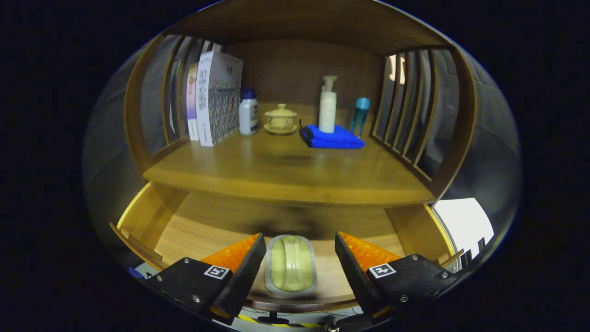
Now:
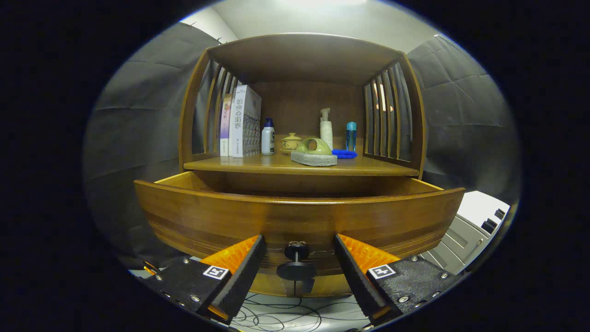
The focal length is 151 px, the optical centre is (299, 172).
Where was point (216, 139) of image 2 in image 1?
[182, 120]
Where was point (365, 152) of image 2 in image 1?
[373, 133]
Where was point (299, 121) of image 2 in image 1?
[294, 86]
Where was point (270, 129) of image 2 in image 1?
[251, 102]
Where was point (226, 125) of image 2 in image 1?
[192, 103]
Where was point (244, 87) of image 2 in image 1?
[210, 55]
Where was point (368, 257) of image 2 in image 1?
on the gripper
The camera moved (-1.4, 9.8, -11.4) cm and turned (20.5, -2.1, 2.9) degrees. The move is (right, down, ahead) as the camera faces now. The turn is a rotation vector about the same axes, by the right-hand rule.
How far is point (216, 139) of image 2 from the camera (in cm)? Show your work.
In image 1: (182, 120)
Lens distortion: too large to triangulate
Depth ≈ 41.7 cm
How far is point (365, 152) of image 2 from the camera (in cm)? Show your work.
In image 1: (373, 133)
Lens distortion: too large to triangulate
Depth ≈ 57.9 cm
